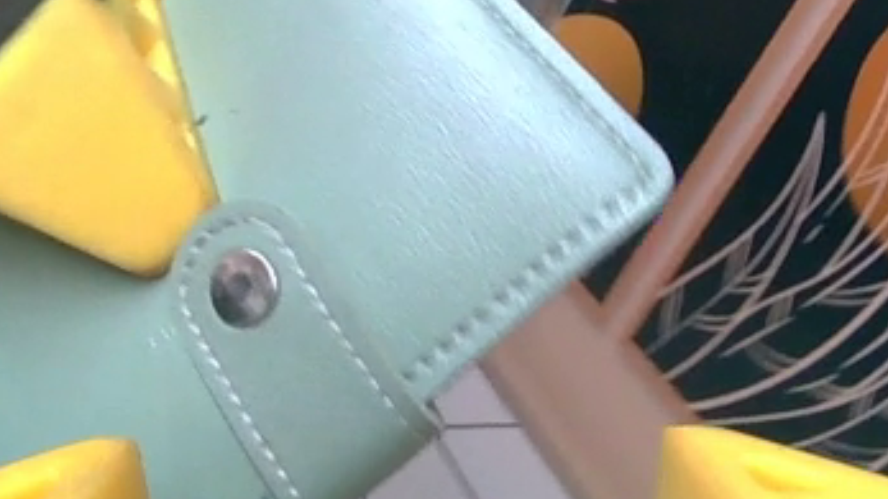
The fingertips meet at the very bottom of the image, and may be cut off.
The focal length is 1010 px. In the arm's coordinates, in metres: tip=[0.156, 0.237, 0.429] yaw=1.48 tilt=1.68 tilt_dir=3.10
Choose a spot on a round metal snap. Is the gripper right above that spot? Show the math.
Round metal snap: at (241, 293)
Spot straight below the gripper: below the picture
Gap right in the picture ≈ -0.017 m
Gap up in the picture ≈ 0.042 m
Picture right, in the arm's axes = (cos(yaw), sin(yaw)) = (cos(1.48), sin(1.48)) = (0.091, 0.996)
Picture up, in the arm's axes = (-sin(yaw), cos(yaw)) = (-0.996, 0.091)
Move = gap right × picture right + gap up × picture up = -0.017 × (0.091, 0.996) + 0.042 × (-0.996, 0.091) = (-0.043, -0.013) m
Goal = tip + move = (0.156, 0.237) + (-0.043, -0.013) = (0.113, 0.224) m
Distance to move = √((-0.043)² + (-0.013)²) = 0.045 m
Lined up (within 0.02 m)? 0.045 ≥ 0.02, so no
